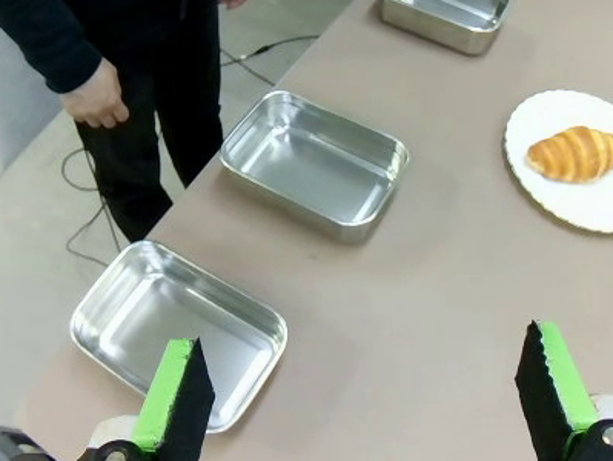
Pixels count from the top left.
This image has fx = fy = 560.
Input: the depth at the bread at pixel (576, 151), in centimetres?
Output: Around 61.0 cm
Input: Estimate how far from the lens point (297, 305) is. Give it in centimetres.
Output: Around 55.7 cm
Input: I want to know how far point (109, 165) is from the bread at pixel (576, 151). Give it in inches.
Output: Around 33.9 in
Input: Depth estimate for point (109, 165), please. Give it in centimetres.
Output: Around 107.6 cm
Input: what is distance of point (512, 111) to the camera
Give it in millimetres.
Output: Around 694 mm
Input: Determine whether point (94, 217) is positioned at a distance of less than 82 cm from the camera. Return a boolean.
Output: False
